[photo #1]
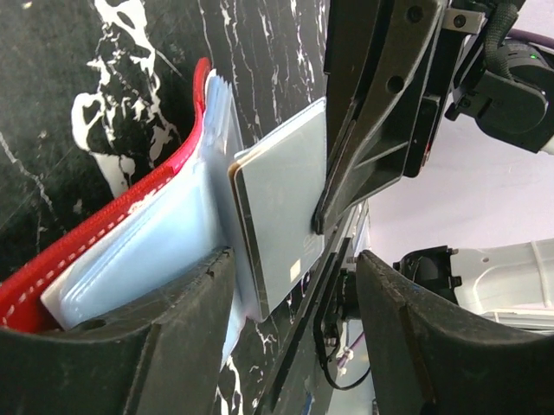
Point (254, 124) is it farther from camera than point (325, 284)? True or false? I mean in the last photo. False.
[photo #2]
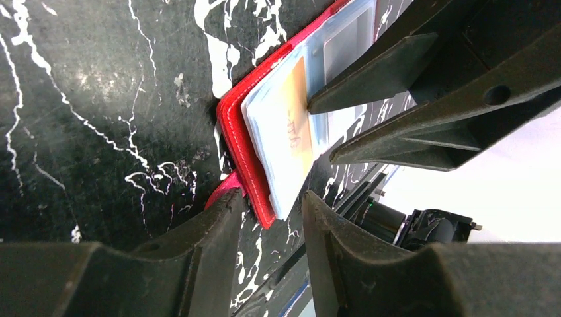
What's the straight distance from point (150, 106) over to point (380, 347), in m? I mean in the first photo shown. 0.135
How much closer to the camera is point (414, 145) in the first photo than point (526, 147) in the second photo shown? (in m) 0.293
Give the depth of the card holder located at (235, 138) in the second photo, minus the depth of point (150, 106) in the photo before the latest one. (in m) -0.033
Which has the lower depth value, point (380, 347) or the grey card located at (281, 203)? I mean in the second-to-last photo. point (380, 347)
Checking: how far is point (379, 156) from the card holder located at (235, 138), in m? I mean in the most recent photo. 0.086
